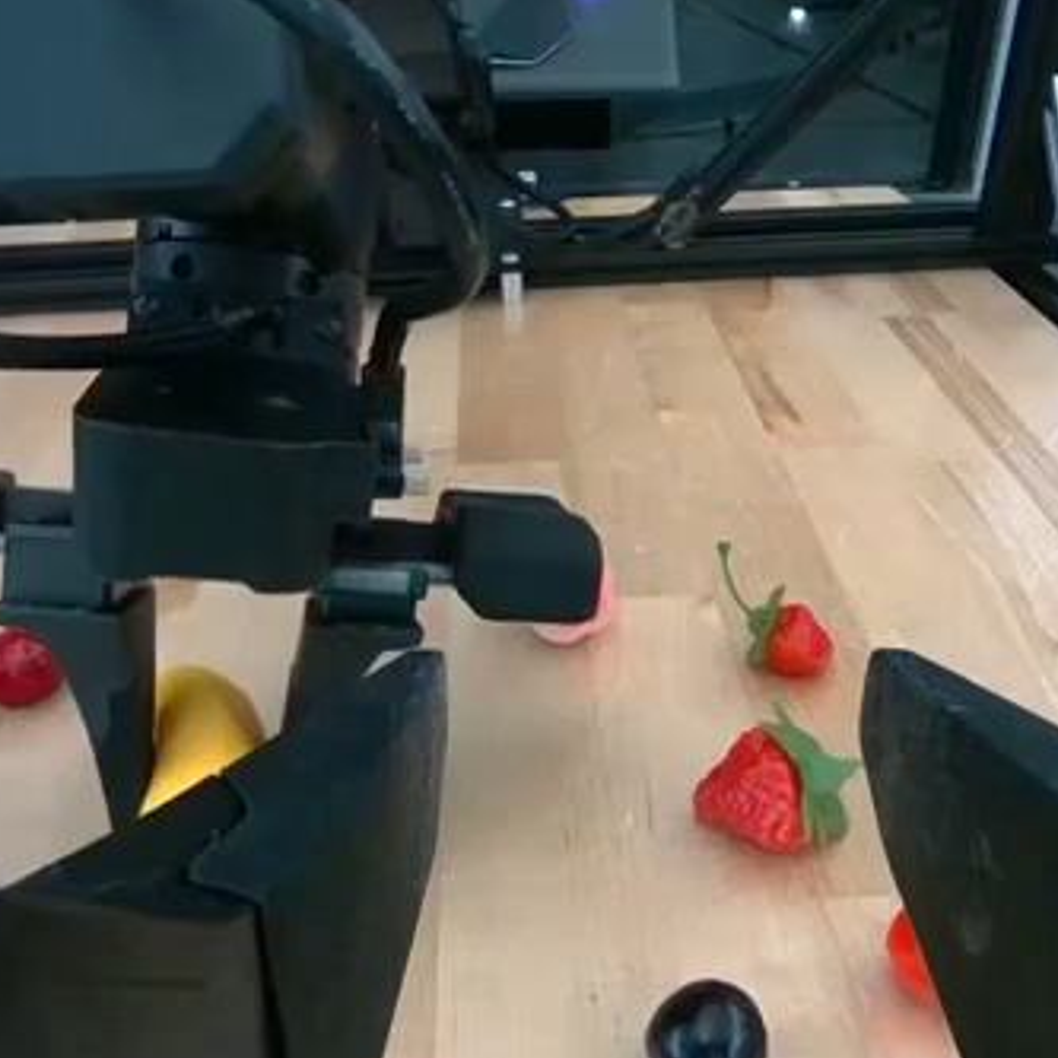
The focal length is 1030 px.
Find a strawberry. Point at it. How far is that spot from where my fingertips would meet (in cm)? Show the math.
Where the fingertips would meet: pixel (664, 702), depth ≈ 11.0 cm
Strawberry: pixel (767, 795), depth ≈ 26.5 cm
Forward = object depth - fingertip depth = 26.5 - 11.0 = 15.5 cm
Right of the fingertips ≈ 4.1 cm
Down from the fingertips ≈ 5.1 cm
Total distance = sqrt(forward^2 + right^2 + down^2) = sqrt(15.5^2 + 4.1^2 + 5.1^2) = 16.8 cm
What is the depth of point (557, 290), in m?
0.618
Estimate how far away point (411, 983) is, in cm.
24.6
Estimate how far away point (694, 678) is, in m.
0.334
